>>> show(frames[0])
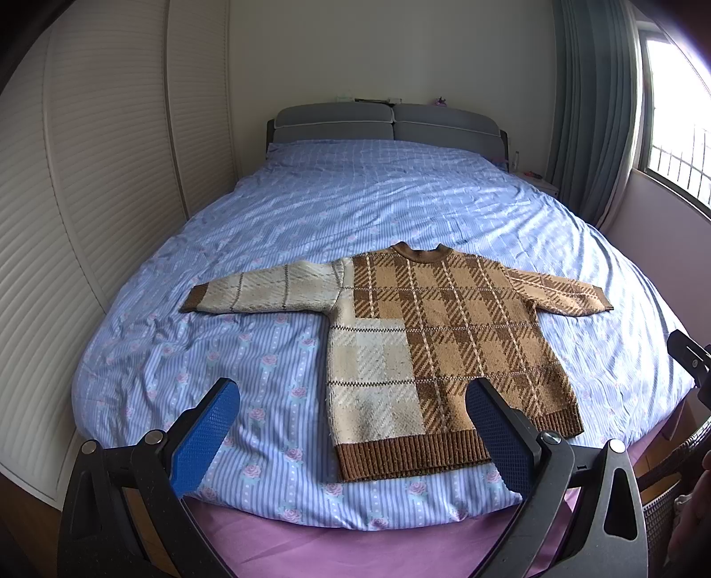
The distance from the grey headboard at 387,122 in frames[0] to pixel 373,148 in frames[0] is 0.424 m.
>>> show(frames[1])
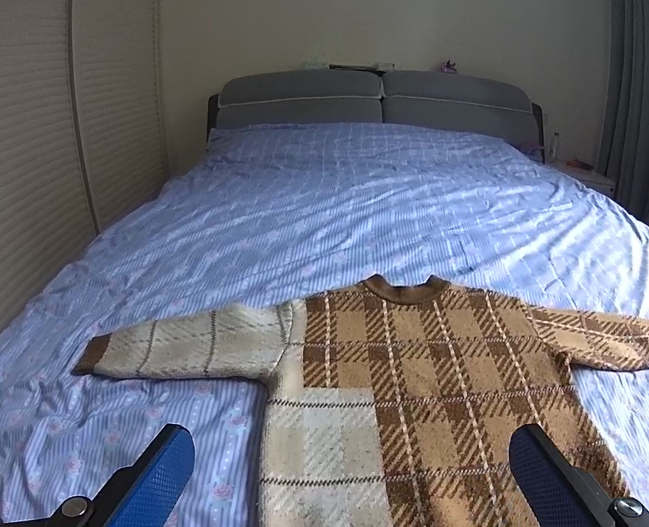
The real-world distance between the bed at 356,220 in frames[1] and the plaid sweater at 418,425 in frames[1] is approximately 0.537 m.
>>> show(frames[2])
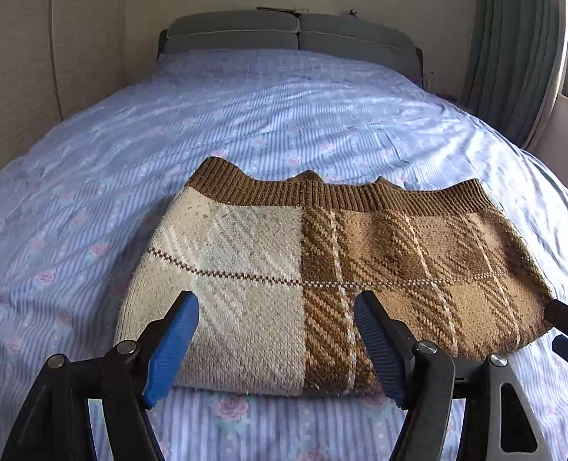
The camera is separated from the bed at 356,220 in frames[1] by 0.843 m.
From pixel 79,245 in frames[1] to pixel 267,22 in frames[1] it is 1.651 m.
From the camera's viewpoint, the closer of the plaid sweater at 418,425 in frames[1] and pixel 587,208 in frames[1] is the plaid sweater at 418,425 in frames[1].
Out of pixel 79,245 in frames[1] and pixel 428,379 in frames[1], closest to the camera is pixel 428,379 in frames[1].
